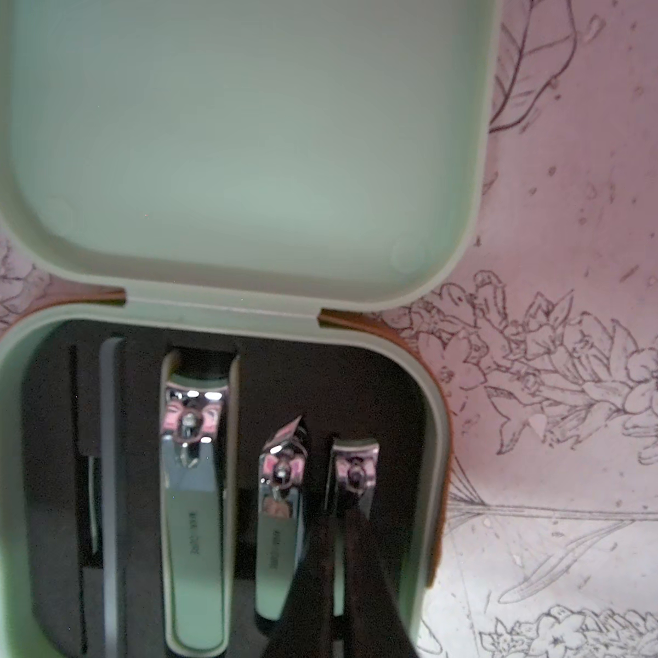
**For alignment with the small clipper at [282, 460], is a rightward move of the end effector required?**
No

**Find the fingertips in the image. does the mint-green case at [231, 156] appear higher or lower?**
Higher

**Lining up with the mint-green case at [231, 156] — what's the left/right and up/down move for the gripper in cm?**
Left: 2.7 centimetres; up: 8.1 centimetres

